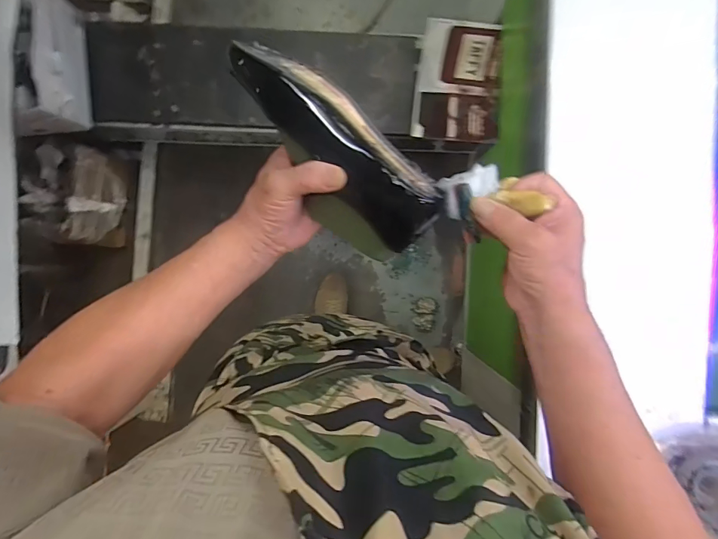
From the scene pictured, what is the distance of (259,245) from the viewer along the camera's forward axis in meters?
0.40

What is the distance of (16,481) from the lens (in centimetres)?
22.6

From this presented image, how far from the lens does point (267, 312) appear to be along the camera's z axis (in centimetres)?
140.2

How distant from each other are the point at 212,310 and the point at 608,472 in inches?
13.99

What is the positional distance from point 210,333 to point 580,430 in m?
1.16

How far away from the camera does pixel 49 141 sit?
46.79 inches

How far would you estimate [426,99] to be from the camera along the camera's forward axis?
1192mm

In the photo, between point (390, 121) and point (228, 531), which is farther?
point (390, 121)

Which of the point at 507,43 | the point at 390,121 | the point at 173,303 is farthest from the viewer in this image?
the point at 390,121

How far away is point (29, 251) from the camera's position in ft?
4.05

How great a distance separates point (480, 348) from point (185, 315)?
1068 mm

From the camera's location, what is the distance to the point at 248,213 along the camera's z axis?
15.51 inches

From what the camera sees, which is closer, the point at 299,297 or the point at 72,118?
the point at 72,118

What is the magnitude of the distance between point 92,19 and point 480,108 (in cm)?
106.2

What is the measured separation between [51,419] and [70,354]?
5.2 cm

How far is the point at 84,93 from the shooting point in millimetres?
1078

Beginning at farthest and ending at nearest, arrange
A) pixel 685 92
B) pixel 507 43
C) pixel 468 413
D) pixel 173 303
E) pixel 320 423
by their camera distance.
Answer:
pixel 507 43
pixel 685 92
pixel 173 303
pixel 468 413
pixel 320 423

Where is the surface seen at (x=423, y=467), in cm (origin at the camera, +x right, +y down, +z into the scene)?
(3.7, 11.5, 24.8)

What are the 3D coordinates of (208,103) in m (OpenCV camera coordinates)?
(-0.404, -0.445, 1.148)

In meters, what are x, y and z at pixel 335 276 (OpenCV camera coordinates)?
(-0.081, 0.025, 1.460)

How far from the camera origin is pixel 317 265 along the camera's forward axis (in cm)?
144.3

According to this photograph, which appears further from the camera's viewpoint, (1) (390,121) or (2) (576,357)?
(1) (390,121)

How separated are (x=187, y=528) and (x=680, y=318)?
2.463ft
